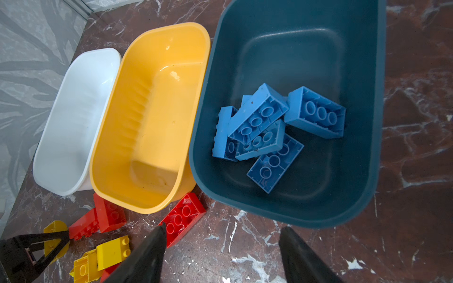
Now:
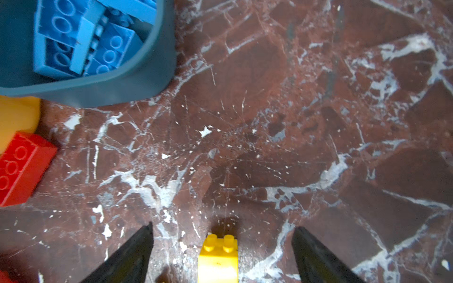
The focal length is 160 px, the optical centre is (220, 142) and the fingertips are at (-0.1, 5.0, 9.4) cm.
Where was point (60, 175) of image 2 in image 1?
[202, 233]
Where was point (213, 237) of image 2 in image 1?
out of view
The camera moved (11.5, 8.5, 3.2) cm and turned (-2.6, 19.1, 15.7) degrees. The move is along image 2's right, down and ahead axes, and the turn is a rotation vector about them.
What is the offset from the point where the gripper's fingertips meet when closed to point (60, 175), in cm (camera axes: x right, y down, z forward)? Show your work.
Match in image 1: (202, 233)
Lens distortion: small
Without the rotation = (202, 233) rotated by (2.6, -19.1, -15.7) degrees = (173, 239)
Disparity in x = 173 - 60 = 113 px
Pixels from centre = 173 - 220 = -47 px
Depth = (focal length * move right - pixels from centre * move ahead) / disparity = (160 * 11.5 - (-47) * 3.2) / 113 = (1840 - (-150.4)) / 113 = 1990.4 / 113 = 17.6 cm
Right of the camera: about -17.6 cm
Down from the camera: about 3.4 cm
From the fingertips = (right, down, depth) - fingertips = (-17.6, 3.4, 17.6) - (-0.1, 5.0, 9.4) = (-17.5, -1.6, 8.2) cm
Between the fingers? no
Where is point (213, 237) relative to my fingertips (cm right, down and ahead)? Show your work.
Match in image 1: out of view, so can't triangulate
Estimated depth: about 14.8 cm
Right of the camera: about -0.6 cm
Down from the camera: about 8.2 cm
From the fingertips = (right, down, depth) - fingertips = (-0.6, 8.2, 14.8) - (-0.1, 5.0, 9.4) = (-0.5, 3.2, 5.4) cm
Between the fingers? no
